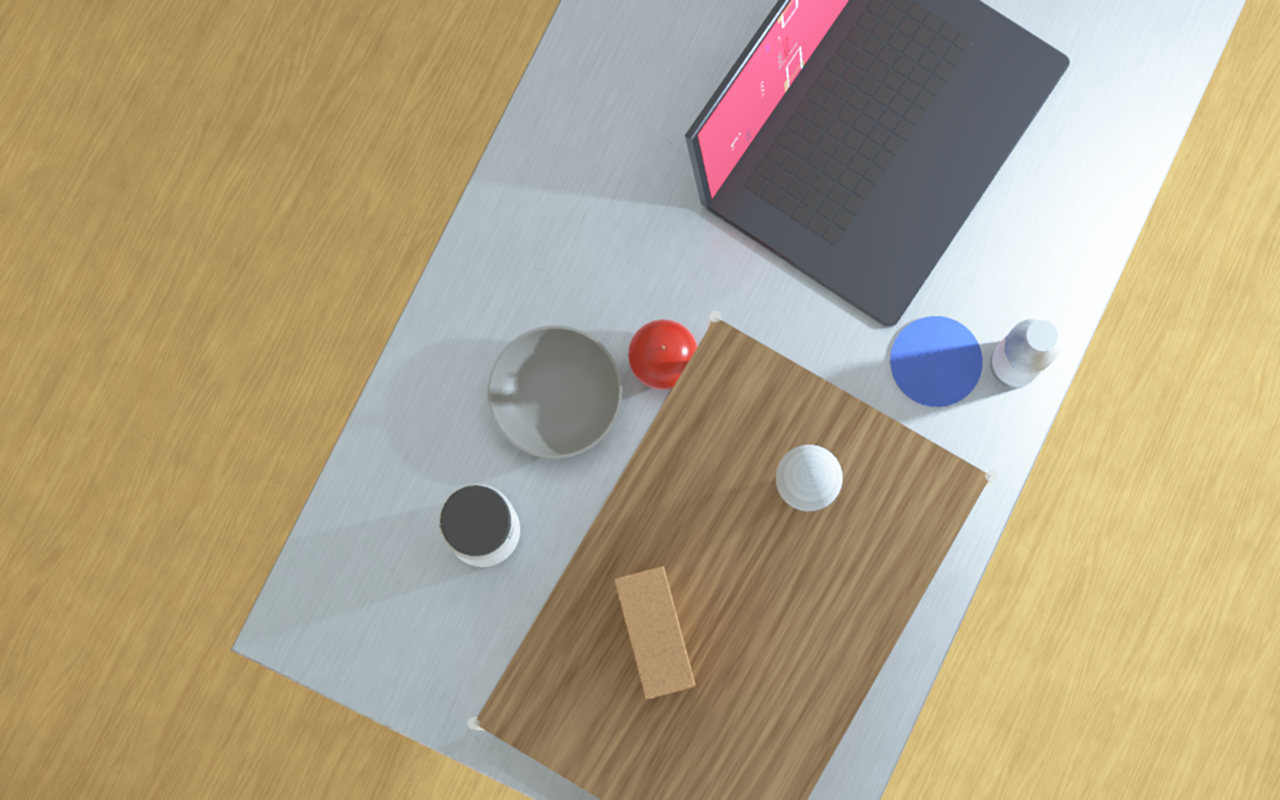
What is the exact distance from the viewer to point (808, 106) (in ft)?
7.351

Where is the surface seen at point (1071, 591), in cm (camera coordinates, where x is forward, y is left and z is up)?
(299.4, -59.4, -26.4)

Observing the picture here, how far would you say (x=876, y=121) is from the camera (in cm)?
223.9

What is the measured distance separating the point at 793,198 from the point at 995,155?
21.3 centimetres

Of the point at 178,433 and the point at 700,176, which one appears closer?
the point at 700,176

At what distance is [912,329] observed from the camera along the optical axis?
2.213 meters

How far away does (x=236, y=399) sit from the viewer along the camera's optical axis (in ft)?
9.973

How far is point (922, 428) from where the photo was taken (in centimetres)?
220.1

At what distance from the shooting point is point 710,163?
2132 mm

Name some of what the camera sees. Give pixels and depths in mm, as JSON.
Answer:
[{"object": "bottle", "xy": [1025, 353], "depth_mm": 2082}, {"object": "ball", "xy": [808, 478], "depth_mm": 1838}]

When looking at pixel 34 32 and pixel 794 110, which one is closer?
pixel 794 110

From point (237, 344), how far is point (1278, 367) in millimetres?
1459

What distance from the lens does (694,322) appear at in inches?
87.36

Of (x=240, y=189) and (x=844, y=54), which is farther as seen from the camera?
(x=240, y=189)

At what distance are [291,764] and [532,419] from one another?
97.0 centimetres

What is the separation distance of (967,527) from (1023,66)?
0.482 m

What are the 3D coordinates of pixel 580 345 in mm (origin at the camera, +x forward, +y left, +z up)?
(2197, 60, 55)

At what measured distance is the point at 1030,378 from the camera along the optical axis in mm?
2148
